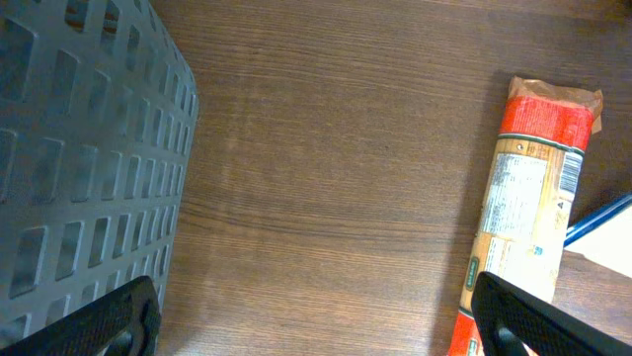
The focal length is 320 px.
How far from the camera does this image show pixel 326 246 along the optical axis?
34.0cm

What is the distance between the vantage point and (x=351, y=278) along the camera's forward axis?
338 mm

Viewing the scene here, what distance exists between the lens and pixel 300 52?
0.35 meters

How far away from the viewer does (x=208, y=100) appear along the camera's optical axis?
349 millimetres

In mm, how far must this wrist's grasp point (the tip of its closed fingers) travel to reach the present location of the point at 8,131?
133

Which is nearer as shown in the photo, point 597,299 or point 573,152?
point 573,152

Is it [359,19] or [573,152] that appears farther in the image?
[359,19]

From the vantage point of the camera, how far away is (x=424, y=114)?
34.8 centimetres

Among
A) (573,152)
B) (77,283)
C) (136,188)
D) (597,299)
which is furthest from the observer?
(597,299)

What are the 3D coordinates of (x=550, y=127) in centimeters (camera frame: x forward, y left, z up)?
(31.0, -22.7, 5.1)

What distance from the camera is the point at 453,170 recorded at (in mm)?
345

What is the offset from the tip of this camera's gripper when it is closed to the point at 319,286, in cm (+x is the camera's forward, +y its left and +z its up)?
(24.3, -0.3, -7.9)

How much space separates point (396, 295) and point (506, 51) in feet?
0.96

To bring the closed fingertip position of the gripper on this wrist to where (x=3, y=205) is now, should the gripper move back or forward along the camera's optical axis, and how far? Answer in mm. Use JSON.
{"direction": "forward", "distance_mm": 31}

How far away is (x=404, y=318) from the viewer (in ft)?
1.10

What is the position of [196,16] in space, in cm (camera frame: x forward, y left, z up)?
(35.5, 13.6, 18.1)

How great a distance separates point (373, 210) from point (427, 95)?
0.14 metres

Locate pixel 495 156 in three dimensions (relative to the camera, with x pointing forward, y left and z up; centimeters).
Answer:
(33.3, -18.5, 2.3)

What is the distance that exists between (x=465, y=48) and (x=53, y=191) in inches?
15.07

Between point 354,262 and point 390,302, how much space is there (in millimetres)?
56

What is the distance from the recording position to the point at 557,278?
0.34 metres

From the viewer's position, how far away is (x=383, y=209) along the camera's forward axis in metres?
0.34

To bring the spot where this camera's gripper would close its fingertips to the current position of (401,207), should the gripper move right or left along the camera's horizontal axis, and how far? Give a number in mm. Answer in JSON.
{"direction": "right", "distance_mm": 90}

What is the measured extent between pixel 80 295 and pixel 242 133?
20.9 centimetres

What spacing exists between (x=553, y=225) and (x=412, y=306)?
158mm

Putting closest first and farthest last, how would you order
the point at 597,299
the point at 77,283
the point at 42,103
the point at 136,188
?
the point at 42,103, the point at 77,283, the point at 136,188, the point at 597,299

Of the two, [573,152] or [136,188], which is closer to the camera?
[136,188]
